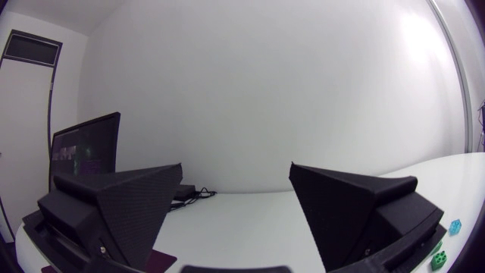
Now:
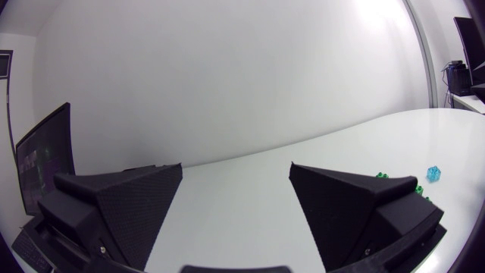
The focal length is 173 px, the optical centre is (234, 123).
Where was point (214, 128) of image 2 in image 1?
[262, 159]
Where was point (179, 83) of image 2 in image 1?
[234, 111]
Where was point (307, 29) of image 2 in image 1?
[359, 67]
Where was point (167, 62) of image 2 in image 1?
[223, 89]
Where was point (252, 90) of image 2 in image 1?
[304, 127]
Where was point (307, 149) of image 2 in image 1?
hidden
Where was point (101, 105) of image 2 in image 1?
[151, 118]
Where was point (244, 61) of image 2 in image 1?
[299, 96]
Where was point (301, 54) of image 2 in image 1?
[354, 93]
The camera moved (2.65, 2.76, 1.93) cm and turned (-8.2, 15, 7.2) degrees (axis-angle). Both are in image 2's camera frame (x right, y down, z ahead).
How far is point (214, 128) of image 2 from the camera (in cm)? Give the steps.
In image 1: (262, 159)
Lens distortion: small
Corrected for the turn = (262, 159) rotated by (8.2, -15, -7.2) degrees = (219, 133)
Shift in x = 219 - 214 = 5 px, too small to triangulate
Depth by eye ≈ 79.1 cm
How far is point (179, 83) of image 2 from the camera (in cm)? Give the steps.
In image 1: (234, 111)
Lens distortion: small
Corrected for the turn = (234, 111) rotated by (8.2, -15, -7.2) degrees = (184, 88)
Shift in x = 184 - 179 = 5 px, too small to triangulate
Depth by eye ≈ 76.2 cm
